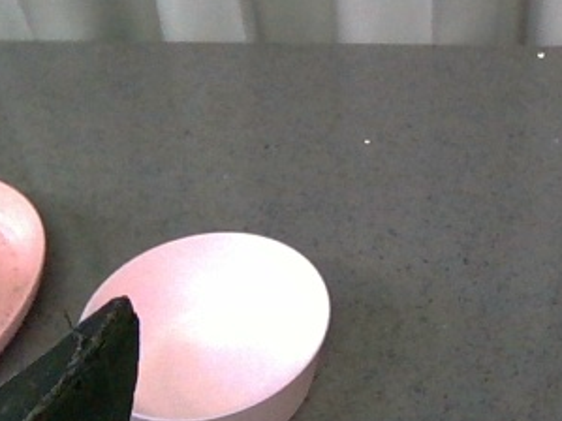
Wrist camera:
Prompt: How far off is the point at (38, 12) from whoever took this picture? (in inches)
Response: 30 inches

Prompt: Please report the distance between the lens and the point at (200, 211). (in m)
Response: 0.52 meters

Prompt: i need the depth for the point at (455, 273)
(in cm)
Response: 45 centimeters

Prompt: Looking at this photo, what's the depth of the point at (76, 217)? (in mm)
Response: 525 millimeters

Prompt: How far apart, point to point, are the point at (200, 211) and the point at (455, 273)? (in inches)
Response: 7 inches

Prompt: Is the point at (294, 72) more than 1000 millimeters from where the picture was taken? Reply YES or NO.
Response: NO

